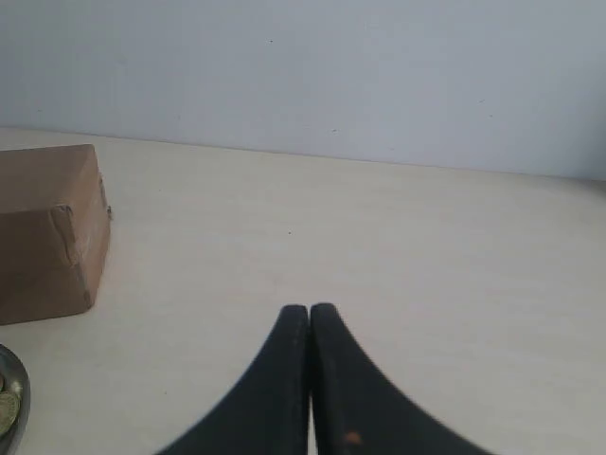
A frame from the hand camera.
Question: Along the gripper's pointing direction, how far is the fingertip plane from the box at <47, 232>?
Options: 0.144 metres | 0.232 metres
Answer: 0.232 metres

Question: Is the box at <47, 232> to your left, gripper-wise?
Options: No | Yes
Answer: Yes

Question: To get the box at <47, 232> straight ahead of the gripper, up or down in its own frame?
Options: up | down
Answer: down

